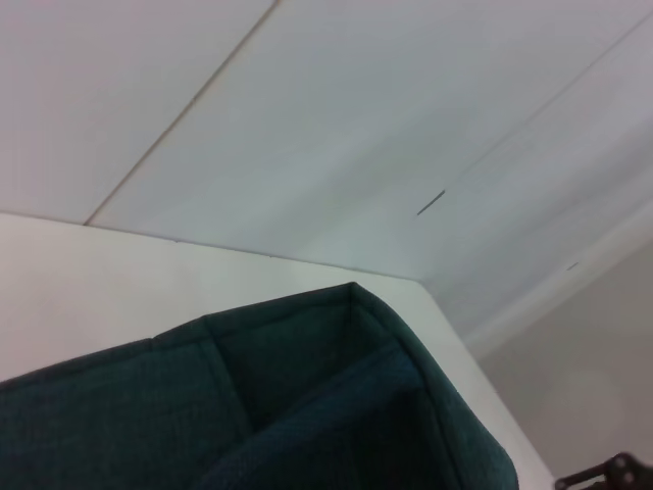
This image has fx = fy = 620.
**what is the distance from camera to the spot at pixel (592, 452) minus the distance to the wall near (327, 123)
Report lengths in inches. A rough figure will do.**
39 in

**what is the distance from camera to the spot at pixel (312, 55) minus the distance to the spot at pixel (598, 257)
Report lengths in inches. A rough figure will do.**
-35 in

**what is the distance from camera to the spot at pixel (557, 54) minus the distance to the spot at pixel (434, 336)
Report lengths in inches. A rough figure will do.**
-10 in

